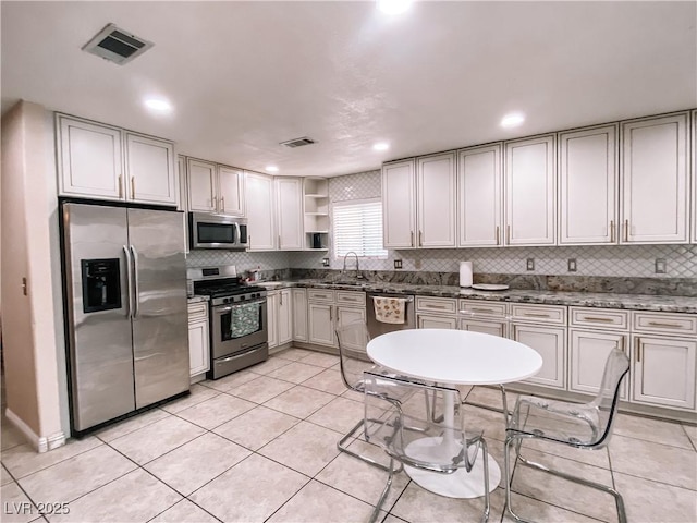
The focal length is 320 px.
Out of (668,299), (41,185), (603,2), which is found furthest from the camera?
(668,299)

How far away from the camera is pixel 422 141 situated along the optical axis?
3430 mm

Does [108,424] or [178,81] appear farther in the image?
[108,424]

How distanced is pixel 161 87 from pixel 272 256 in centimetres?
323

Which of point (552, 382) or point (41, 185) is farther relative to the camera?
point (552, 382)

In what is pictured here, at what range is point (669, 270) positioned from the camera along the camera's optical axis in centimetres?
300

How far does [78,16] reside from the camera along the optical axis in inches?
59.7

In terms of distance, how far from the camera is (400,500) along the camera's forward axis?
1.87 metres

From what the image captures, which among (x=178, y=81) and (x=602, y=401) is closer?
(x=602, y=401)

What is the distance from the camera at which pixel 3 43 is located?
168cm

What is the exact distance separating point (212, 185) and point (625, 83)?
13.2ft

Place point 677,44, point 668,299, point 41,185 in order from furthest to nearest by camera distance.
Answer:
point 668,299 > point 41,185 > point 677,44

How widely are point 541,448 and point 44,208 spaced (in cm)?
405

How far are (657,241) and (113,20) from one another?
13.6 ft

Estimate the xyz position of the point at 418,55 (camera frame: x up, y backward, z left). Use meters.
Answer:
(1.19, -1.87, -0.40)

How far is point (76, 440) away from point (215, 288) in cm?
191

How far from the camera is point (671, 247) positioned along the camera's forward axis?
9.85ft

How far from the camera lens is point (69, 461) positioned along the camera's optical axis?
2285mm

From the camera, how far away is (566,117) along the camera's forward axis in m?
2.82

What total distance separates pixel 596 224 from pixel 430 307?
1.75 m

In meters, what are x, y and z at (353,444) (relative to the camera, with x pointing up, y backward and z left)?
(-1.36, -2.41, -0.04)

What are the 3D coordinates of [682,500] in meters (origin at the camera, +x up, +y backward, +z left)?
(-1.36, -1.84, -1.89)

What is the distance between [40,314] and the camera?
2.39 metres
